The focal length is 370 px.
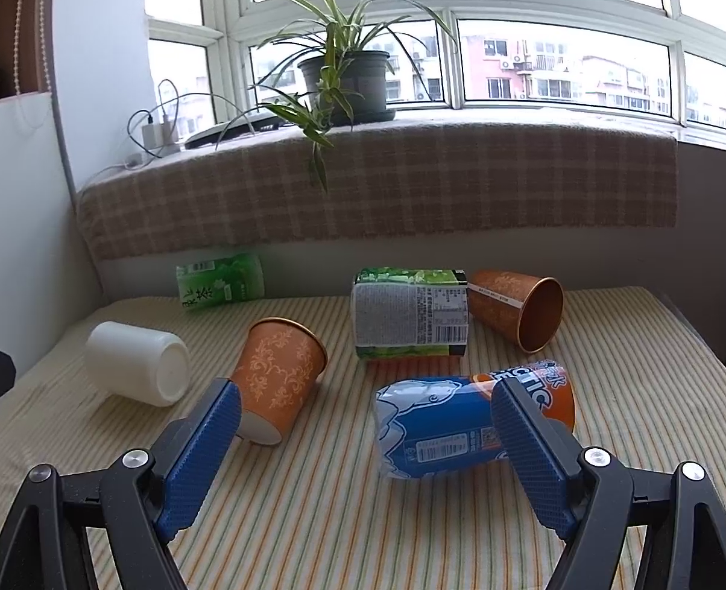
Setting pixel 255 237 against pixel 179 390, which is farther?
pixel 255 237

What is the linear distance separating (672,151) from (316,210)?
19.44 inches

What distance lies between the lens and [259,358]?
0.266 meters

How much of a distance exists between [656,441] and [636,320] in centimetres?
17.3

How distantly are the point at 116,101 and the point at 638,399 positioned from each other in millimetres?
927

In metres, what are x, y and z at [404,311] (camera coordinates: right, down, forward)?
(0.034, 0.013, 0.296)

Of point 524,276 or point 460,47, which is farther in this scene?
point 460,47

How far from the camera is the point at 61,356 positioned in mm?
376

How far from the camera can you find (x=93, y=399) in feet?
1.020

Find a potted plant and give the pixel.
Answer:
(347, 74)

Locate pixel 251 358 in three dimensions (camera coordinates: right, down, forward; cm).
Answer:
(-8.4, 4.8, 26.8)

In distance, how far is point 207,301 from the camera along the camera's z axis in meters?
0.449

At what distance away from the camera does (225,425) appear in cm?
9.9

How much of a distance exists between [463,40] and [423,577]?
4.204ft

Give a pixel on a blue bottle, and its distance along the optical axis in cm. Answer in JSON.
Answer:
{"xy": [452, 424], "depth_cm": 20.0}

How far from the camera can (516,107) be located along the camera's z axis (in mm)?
1010

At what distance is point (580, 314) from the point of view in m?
0.364

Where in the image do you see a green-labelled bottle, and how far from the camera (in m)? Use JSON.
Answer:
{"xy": [411, 314], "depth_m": 0.296}

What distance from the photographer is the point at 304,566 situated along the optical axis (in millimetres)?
177

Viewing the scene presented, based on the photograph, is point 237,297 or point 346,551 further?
point 237,297
